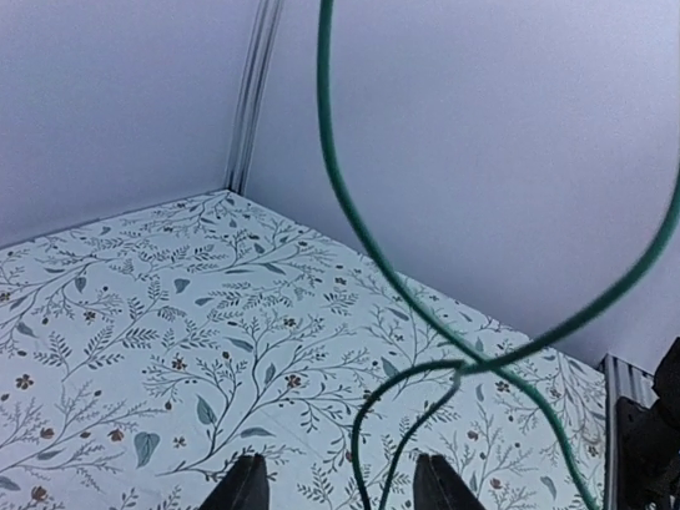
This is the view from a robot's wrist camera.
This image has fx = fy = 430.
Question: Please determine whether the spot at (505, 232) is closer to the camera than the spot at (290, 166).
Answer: Yes.

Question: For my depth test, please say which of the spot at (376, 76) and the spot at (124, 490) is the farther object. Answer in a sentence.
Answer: The spot at (376, 76) is the farther one.

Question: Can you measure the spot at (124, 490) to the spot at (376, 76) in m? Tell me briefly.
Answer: 0.620 meters or so.

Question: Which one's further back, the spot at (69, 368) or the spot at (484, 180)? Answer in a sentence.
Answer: I think the spot at (484, 180).

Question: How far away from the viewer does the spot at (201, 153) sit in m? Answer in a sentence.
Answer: Its depth is about 0.717 meters.

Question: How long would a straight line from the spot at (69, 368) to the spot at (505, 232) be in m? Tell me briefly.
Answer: ~0.561 meters

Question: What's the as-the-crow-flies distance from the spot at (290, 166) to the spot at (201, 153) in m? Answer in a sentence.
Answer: That's roughly 0.162 meters.

